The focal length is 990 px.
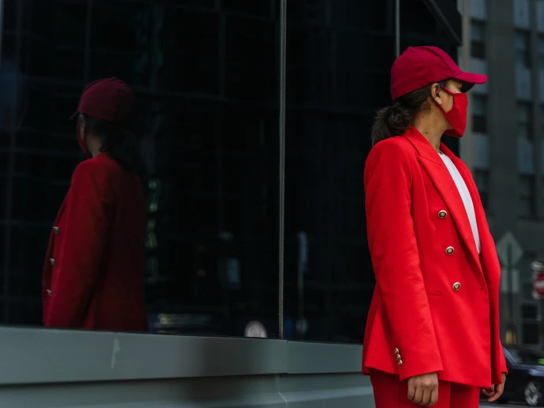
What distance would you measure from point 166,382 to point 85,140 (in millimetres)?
747

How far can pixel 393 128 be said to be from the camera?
3.23 meters

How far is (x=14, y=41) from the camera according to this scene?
2251mm

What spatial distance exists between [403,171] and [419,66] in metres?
0.42

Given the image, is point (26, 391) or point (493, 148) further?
point (493, 148)

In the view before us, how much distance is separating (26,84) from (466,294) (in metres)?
1.42

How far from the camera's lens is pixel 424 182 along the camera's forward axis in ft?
9.75

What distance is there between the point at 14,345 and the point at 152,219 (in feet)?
2.30

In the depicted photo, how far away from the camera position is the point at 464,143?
4317 centimetres

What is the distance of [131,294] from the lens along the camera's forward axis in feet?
8.75

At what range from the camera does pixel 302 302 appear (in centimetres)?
392

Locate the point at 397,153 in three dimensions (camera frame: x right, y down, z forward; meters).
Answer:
(0.37, -0.15, 2.95)

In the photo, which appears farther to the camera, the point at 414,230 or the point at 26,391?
the point at 414,230

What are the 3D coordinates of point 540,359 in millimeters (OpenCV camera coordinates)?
(5379, 3109, 19788)

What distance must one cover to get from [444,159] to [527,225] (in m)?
42.1

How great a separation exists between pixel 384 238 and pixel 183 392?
748mm

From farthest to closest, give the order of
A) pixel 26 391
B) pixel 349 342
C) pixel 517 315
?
pixel 517 315
pixel 349 342
pixel 26 391

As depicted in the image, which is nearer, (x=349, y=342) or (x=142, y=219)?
(x=142, y=219)

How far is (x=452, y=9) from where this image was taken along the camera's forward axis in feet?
23.0

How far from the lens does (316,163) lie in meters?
4.19

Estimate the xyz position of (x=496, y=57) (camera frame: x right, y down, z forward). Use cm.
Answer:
(1021, -666, 4489)

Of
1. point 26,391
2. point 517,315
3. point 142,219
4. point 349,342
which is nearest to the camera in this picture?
point 26,391

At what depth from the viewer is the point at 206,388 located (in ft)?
10.1
